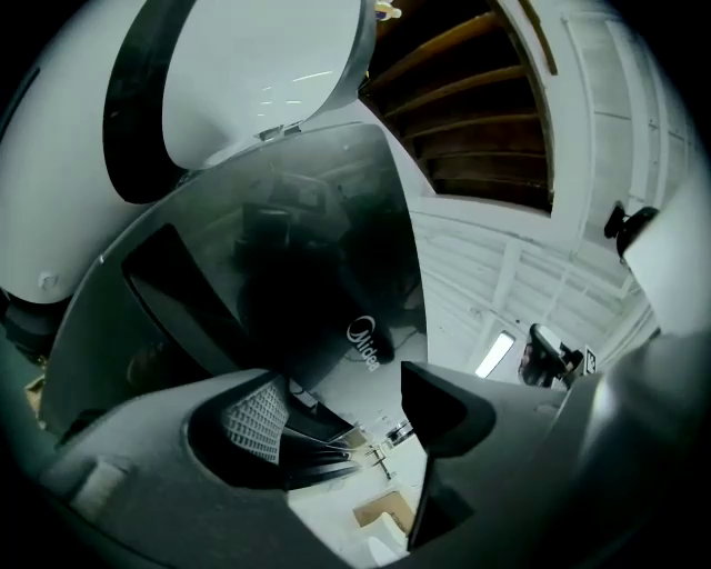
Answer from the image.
camera depth of point 454,222 = 163 centimetres
camera proximity point 451,251 vs point 477,230 = Point 477,230
camera range to point 498,341 = 159 centimetres
